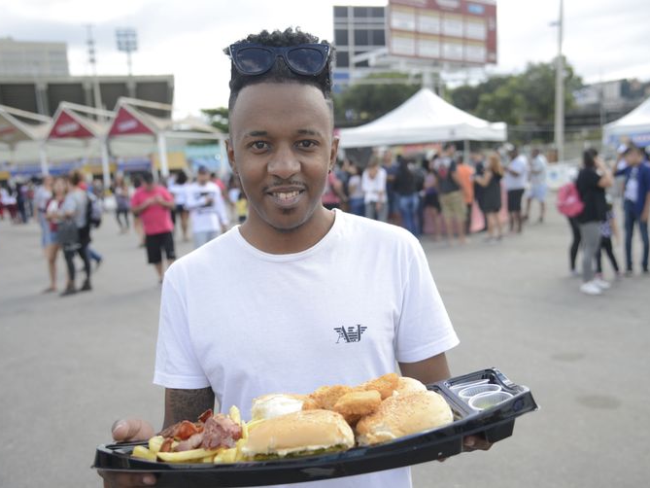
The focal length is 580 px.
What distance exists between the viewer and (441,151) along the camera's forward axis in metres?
12.5

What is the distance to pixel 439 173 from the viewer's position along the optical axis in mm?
12415

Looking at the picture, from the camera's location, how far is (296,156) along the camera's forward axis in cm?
153

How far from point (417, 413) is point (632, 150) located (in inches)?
331

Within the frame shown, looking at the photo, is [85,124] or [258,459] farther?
[85,124]

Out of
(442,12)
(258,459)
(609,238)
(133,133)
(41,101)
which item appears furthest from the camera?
(41,101)

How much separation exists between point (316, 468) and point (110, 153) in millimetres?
49829

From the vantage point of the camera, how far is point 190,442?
1.26 m

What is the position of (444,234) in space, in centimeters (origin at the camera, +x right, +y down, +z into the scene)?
(290, -22, 1392)

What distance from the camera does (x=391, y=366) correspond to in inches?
64.9

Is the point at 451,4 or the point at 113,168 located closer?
the point at 451,4

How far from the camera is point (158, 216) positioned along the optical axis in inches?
357

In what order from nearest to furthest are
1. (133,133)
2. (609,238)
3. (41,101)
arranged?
(609,238) < (133,133) < (41,101)

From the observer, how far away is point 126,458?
122cm

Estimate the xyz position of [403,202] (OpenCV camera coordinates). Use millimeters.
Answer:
(1764, -925, 12877)

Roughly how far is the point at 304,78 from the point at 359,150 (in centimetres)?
3235

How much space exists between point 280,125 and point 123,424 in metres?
0.84

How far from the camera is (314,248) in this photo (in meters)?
1.65

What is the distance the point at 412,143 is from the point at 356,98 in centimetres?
4617

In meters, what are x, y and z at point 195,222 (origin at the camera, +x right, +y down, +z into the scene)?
(-2.14, -0.36, 9.61)

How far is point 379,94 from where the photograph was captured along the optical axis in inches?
2288

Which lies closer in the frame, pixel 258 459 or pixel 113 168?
pixel 258 459

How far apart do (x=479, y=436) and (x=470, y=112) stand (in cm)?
6397
